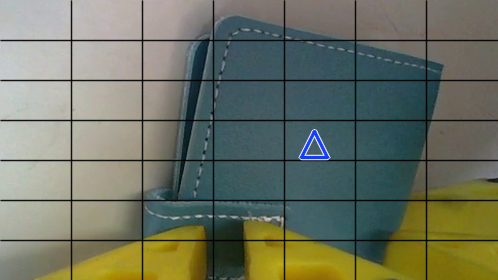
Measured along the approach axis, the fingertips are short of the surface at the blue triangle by 0.4 inches.
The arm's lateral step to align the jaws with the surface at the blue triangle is 0.9 inches right.
